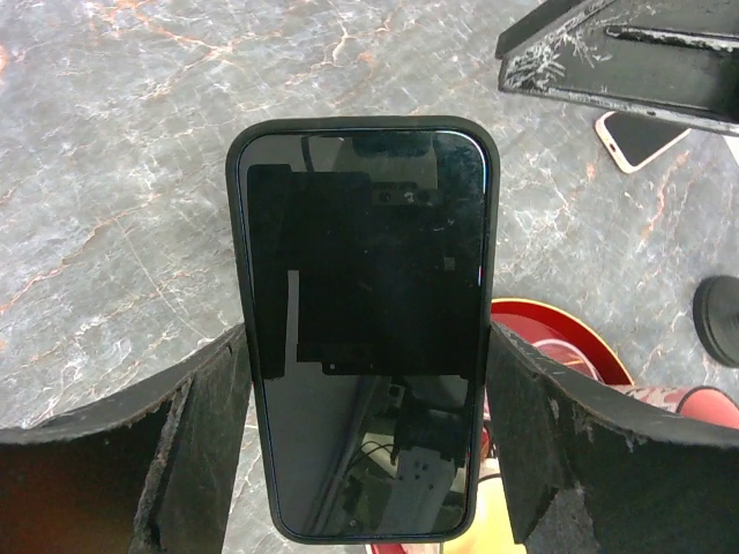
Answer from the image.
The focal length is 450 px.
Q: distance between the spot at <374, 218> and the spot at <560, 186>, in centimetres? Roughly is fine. about 43 centimetres
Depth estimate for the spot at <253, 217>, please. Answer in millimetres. about 126 millimetres
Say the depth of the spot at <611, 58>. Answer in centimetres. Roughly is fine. about 15 centimetres
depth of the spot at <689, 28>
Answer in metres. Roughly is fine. about 0.14 metres
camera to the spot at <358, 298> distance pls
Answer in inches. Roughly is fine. about 5 inches
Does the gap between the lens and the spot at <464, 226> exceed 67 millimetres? yes
